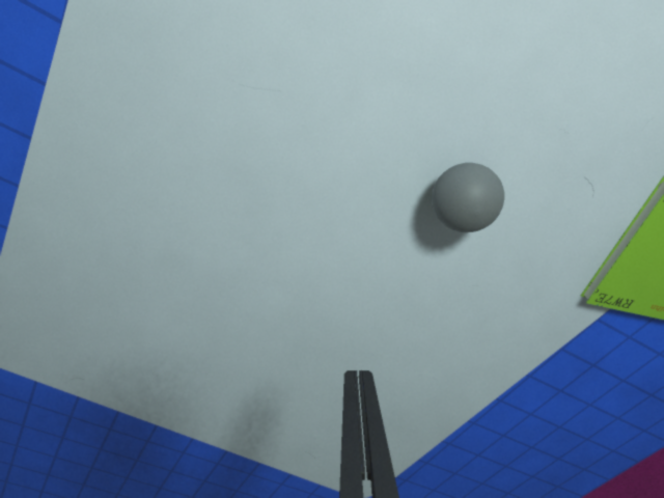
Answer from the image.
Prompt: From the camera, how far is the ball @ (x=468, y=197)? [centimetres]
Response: 23.1 centimetres

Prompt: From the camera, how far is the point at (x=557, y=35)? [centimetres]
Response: 22.5 centimetres

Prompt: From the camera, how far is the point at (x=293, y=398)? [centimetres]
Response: 37.9 centimetres

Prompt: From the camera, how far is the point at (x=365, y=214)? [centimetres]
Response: 28.2 centimetres

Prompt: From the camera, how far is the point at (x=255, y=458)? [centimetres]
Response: 42.7 centimetres

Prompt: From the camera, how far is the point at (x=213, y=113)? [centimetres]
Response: 24.8 centimetres

